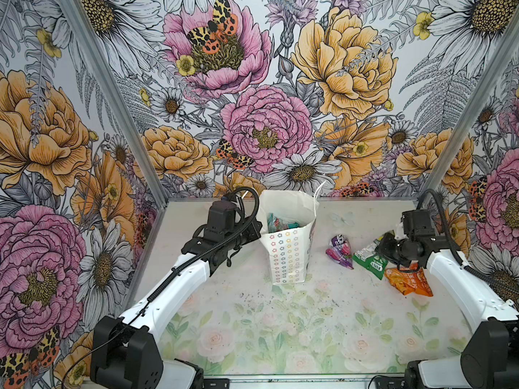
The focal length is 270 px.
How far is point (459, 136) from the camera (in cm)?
100.5
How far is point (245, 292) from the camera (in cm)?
95.0
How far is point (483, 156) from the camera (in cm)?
91.7
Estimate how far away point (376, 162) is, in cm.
113.2
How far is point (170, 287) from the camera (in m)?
0.496
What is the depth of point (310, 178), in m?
1.191
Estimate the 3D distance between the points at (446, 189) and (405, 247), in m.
0.583
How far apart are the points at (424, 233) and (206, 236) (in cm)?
52.1
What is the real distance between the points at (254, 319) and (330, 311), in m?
0.253
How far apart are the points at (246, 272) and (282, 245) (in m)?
0.265
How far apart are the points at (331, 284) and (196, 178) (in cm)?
72.1
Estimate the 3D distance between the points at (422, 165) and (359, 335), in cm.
74.4
